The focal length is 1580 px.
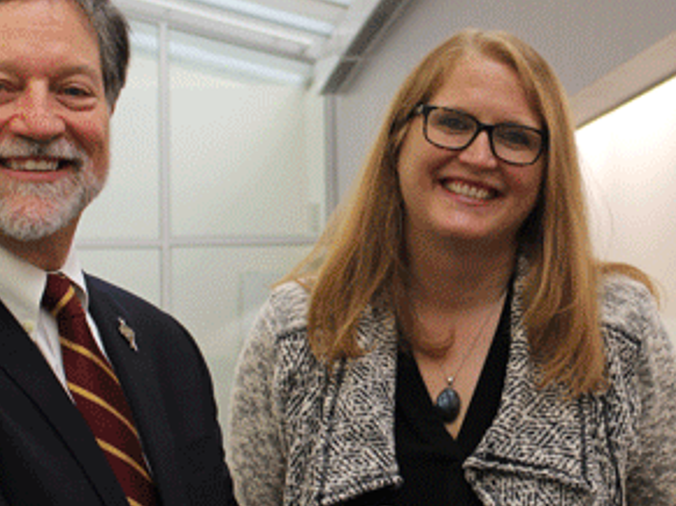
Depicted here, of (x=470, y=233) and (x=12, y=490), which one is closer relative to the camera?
(x=12, y=490)

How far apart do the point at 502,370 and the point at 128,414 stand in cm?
57

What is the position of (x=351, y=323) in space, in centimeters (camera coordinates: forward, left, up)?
(210, -2, -9)

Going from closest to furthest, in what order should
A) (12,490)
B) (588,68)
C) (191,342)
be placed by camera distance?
1. (12,490)
2. (191,342)
3. (588,68)

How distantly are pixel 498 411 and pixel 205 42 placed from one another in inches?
465

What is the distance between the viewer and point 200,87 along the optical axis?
44.6ft

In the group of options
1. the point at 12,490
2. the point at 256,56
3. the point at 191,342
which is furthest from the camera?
the point at 256,56

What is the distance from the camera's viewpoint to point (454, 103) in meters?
2.09

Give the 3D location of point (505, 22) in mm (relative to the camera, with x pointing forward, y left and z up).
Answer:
(7954, -845, 1170)

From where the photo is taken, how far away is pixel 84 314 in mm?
1746

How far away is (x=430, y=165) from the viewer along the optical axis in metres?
2.10

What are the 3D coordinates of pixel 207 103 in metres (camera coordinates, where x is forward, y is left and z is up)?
(13.63, 1.08, 1.27)

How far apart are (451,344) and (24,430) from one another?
2.44 feet

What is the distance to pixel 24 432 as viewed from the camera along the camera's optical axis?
154 centimetres

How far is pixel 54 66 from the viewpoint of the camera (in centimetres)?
168

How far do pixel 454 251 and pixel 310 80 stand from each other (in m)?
11.7

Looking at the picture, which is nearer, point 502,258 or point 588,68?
point 502,258

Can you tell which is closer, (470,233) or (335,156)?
(470,233)

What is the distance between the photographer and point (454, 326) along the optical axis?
7.07ft

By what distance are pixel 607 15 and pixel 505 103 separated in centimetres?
438

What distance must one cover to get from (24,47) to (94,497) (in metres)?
0.47

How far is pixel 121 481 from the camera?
1652mm

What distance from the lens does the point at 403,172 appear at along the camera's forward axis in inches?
84.9
